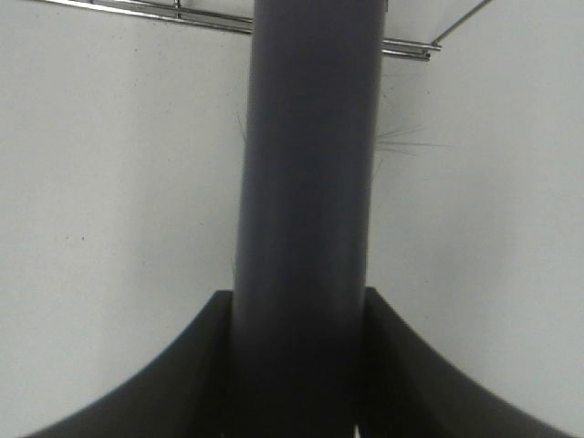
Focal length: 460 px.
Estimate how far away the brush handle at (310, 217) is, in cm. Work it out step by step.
True span ≈ 2.8 cm
Edge pixels: (240, 213), (368, 222)
Span in the image = √((368 - 240)² + (222 - 213)²) = 128 px
Distance = focal length × true span / span in the image = 460 × 2.8 / 128 = 10.1 cm
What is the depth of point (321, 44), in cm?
9.5
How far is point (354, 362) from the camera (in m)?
0.096
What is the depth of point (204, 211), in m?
0.203
